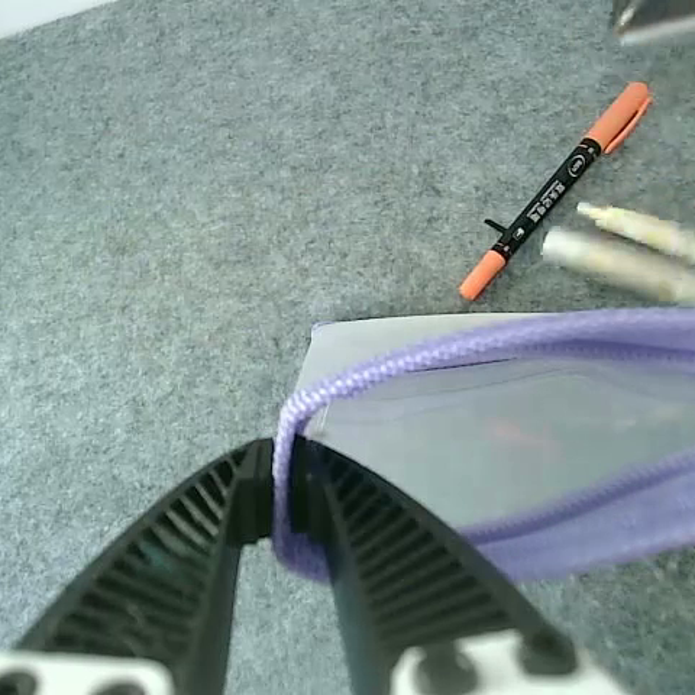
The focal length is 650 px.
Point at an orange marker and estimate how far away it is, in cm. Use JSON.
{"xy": [621, 116], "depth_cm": 27.8}
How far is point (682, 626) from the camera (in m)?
0.262
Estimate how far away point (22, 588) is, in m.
0.287
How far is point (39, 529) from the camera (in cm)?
28.9
